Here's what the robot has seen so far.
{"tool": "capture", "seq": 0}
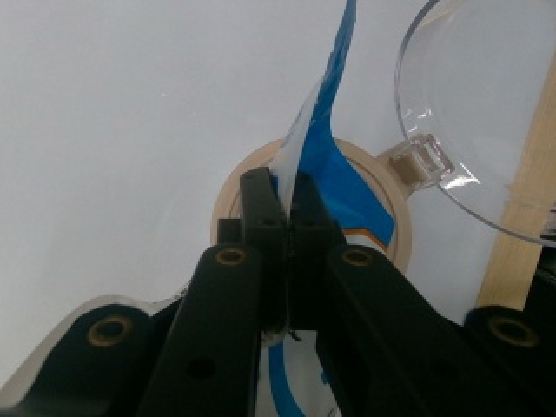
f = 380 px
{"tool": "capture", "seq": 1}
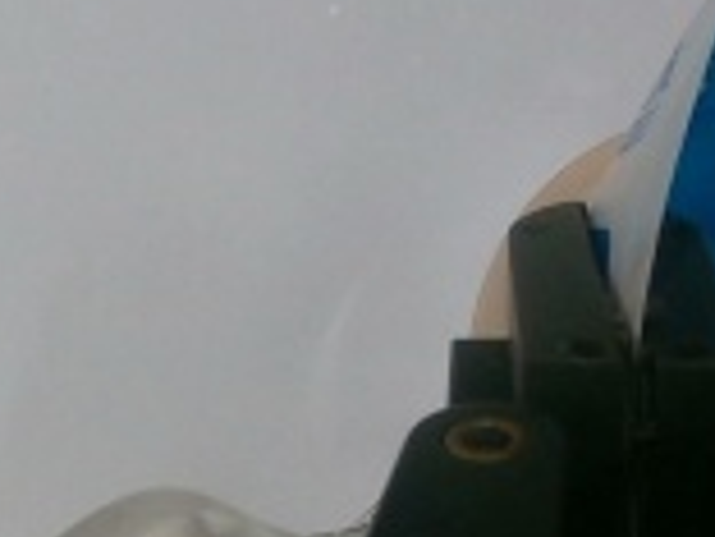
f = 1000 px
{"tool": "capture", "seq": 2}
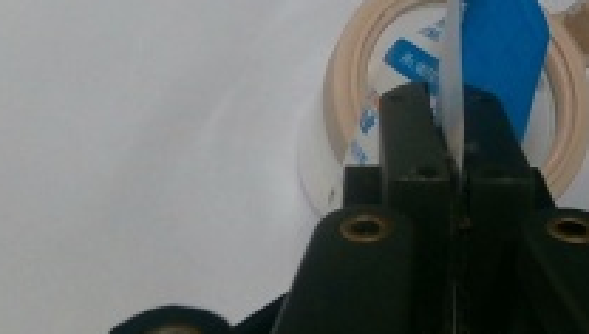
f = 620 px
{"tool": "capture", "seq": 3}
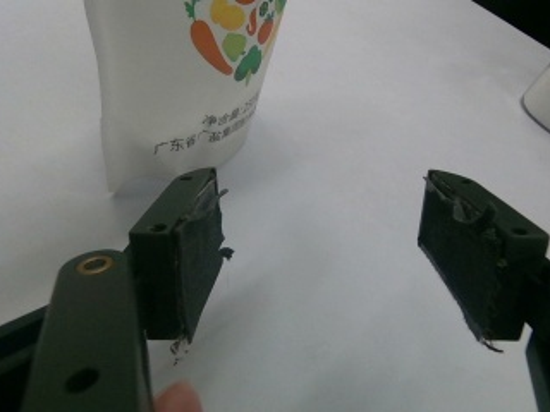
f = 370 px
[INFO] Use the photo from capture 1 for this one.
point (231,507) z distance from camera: 237 mm.
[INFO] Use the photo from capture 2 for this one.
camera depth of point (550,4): 291 mm.
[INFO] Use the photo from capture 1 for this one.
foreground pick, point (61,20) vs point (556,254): Point (556,254).
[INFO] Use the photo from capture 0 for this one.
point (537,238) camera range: 117 mm.
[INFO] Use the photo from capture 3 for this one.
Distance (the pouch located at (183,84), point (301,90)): 123 mm.
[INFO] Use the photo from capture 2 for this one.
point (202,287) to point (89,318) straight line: 40 mm.
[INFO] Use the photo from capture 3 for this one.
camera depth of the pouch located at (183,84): 122 mm.
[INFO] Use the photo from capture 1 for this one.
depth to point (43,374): 253 mm.
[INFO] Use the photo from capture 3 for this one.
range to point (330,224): 164 mm.
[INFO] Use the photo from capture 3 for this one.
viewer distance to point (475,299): 83 mm.
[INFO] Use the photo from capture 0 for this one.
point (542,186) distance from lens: 277 mm.
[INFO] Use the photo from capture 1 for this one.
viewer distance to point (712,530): 82 mm.
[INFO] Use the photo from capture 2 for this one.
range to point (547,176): 168 mm.
